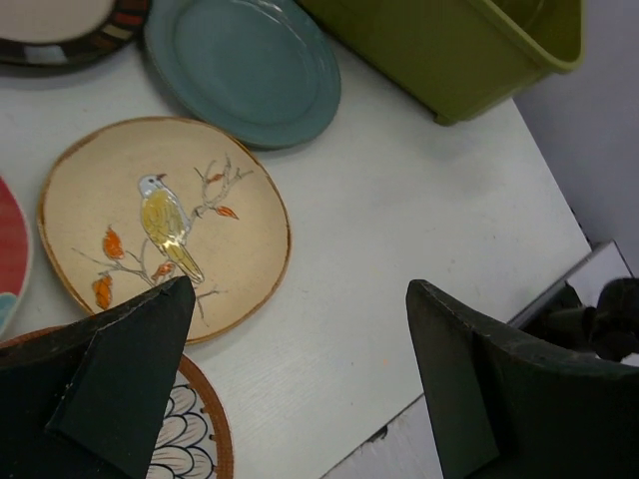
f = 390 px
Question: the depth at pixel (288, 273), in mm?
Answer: 387 mm

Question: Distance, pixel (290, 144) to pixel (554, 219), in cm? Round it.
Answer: 48 cm

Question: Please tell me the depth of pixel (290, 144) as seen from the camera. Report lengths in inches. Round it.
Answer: 16 in

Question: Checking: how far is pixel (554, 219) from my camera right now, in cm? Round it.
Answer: 64 cm

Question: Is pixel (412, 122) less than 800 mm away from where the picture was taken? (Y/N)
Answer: Y

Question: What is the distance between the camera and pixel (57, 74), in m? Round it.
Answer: 0.34 m

